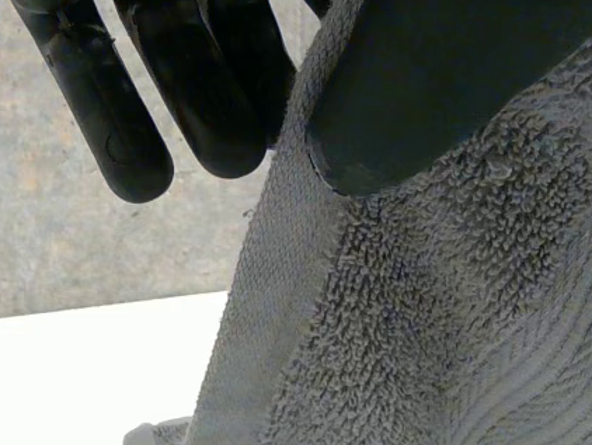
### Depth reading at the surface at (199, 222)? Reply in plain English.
About 63.9 cm.

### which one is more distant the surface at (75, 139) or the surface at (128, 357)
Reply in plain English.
The surface at (75, 139) is further away.

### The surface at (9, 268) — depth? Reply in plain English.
Approximately 58.2 cm.

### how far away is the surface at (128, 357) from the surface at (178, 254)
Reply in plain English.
I'd say 16.7 cm.

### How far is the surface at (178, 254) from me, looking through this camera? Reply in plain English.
It's roughly 63.8 cm from the lens.

